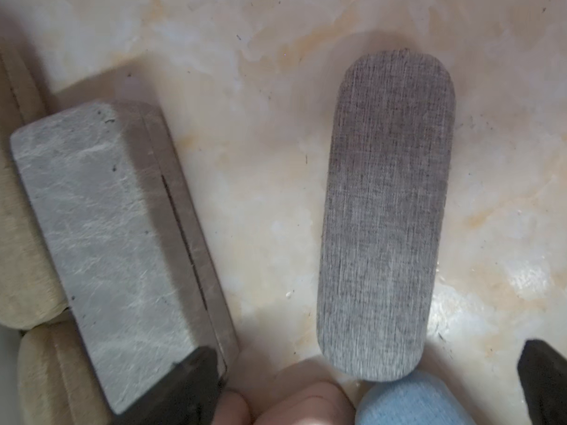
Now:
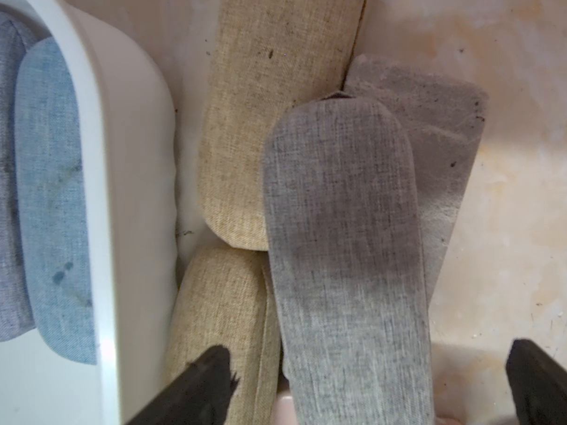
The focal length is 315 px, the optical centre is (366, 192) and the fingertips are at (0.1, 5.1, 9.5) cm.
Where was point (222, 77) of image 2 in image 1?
out of view
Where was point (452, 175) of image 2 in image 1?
[119, 177]
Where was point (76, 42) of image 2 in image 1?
out of view
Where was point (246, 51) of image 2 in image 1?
out of view
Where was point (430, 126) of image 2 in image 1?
[81, 151]
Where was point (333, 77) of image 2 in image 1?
out of view
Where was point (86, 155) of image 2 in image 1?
out of view
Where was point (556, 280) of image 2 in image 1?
[319, 205]
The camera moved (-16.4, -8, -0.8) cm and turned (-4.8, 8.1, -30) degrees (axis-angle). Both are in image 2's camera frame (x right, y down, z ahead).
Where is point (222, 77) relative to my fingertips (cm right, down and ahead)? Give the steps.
Same point in image 1: out of view, so can't triangulate
Depth by eye ≈ 13.9 cm
Right of the camera ≈ -6.4 cm
Down from the camera ≈ -4.8 cm
From the fingertips = (right, down, depth) − fingertips = (-6.4, -4.8, 13.9) − (0.1, 5.1, 9.5) = (-6.5, -9.9, 4.4) cm
Between the fingers? no
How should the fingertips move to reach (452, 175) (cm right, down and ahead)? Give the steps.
Same point in image 1: (119, 177)
Lens distortion: small
Without the rotation = (119, 177) rotated by (4.8, -8.1, 30) degrees = (88, -6)
Parallax in x = 88 − 452 = -364 px
Pixels from centre = 88 − 366 = -278 px
Depth = (focal length × move right − pixels from centre × move ahead) ÷ parallax = (315 × (-16.4) − (-278) × (-0.8)) ÷ (-364) = (-5166 − 222.4) ÷ (-364) = -5388.4 ÷ (-364) = 14.8 cm
Right of the camera = (x − centre x) × depth ÷ focal length = (452 − 366) × 14.8 ÷ 315 = 4.0 cm
Down from the camera = (y − centre y) × depth ÷ focal length = (175 − 192) × 14.8 ÷ 315 = -0.8 cm
From the fingertips = (right, down, depth) − fingertips = (4.0, -0.8, 14.8) − (0.1, 5.1, 9.5) = (3.9, -5.9, 5.3) cm
Between the fingers? no
